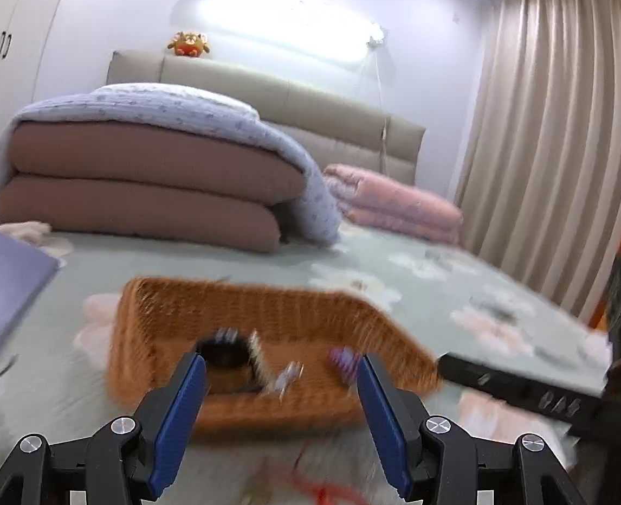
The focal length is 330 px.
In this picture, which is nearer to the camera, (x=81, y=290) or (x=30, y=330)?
(x=30, y=330)

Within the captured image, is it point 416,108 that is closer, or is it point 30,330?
point 30,330

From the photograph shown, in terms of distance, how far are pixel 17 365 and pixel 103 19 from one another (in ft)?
6.640

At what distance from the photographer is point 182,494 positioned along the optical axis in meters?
0.168

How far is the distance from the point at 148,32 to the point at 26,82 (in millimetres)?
752

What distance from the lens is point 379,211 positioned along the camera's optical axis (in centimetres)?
140.7

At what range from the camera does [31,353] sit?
0.227 metres

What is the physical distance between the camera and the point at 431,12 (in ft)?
6.225

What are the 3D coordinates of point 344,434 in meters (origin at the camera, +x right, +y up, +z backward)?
(0.034, -0.163, -0.270)

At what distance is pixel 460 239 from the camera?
2.245 meters

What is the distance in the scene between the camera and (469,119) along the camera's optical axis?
2.263 metres

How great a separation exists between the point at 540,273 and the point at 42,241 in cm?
211.9

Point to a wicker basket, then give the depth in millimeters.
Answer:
[161, 336], 318 millimeters

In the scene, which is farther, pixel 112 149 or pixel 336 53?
pixel 336 53

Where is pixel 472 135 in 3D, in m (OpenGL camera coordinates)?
(1.218, 0.883, -2.194)

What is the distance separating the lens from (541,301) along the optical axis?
104.7 centimetres

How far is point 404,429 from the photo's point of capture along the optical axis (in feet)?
0.244

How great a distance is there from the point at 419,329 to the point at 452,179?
2.206m
